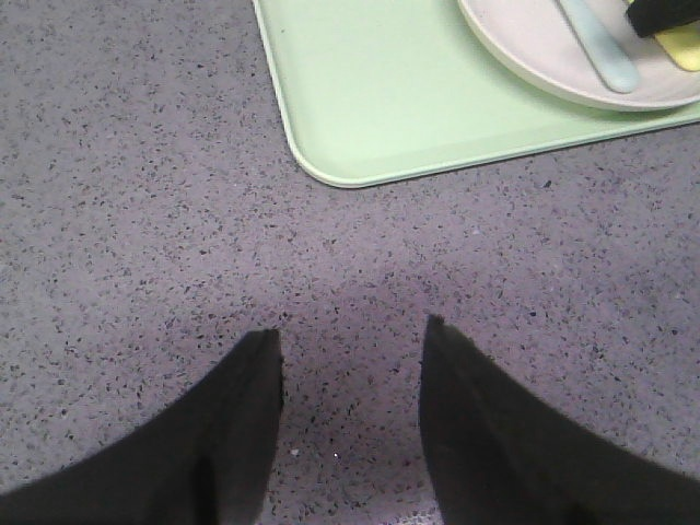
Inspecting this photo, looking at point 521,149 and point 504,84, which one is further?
point 504,84

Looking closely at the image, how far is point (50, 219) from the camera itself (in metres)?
0.28

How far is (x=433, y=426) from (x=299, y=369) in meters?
0.16

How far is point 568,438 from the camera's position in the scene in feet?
0.24

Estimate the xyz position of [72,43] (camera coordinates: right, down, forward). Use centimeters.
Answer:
(-16.3, -11.5, 31.8)

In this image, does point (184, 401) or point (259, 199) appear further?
point (259, 199)

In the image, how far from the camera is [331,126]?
1.011 feet

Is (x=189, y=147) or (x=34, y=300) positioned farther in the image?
(x=189, y=147)

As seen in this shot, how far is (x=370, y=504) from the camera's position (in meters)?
0.24

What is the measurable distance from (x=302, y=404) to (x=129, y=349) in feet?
0.28

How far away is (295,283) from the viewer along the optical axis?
10.70 inches

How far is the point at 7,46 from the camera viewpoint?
12.35 inches

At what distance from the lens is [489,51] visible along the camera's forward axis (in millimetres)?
319

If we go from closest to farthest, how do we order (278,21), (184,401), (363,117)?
(184,401) → (363,117) → (278,21)

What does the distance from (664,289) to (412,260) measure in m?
0.13

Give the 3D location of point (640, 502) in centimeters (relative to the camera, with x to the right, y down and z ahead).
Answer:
(3.2, 2.9, 5.9)

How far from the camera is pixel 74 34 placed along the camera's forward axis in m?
0.32

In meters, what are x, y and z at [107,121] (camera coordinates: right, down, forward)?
(-0.135, -0.064, 0.300)

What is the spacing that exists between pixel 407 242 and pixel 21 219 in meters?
0.20

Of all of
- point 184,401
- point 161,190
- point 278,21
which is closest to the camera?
point 184,401

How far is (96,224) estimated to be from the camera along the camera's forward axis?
10.85 inches

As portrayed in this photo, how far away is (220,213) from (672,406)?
9.61 inches

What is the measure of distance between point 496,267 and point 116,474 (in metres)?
0.24
